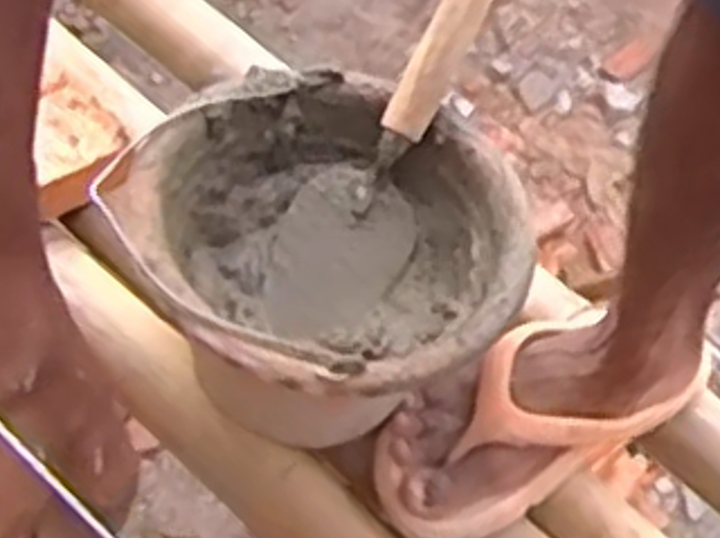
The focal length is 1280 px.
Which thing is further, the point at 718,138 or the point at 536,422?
the point at 536,422

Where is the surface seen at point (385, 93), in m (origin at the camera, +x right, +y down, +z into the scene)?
(0.018, -0.119, 0.872)

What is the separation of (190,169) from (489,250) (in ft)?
0.651

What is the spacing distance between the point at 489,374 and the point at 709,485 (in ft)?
0.580

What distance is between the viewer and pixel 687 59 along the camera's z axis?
61.7cm

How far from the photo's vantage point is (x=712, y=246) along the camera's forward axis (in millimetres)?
719

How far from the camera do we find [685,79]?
2.034ft

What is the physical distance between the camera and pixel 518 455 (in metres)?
0.843

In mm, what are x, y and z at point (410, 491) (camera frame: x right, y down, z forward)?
(33, 146, 833)

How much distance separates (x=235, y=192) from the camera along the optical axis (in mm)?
878

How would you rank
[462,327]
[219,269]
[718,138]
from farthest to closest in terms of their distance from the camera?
[219,269] > [462,327] > [718,138]

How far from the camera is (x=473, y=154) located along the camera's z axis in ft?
2.790

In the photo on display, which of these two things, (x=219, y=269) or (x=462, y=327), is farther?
(x=219, y=269)

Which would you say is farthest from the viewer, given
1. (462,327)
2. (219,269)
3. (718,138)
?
(219,269)

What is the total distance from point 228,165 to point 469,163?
16.3 cm

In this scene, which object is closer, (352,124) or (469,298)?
(469,298)

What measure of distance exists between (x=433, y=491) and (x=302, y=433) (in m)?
0.097

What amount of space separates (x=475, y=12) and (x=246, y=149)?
178 mm

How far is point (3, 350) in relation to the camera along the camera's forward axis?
0.282 metres

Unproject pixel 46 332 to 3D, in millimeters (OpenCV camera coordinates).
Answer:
(-72, 14, 290)

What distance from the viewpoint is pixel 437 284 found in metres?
0.865

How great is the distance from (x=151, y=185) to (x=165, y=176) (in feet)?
0.043

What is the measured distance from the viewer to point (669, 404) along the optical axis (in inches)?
34.96
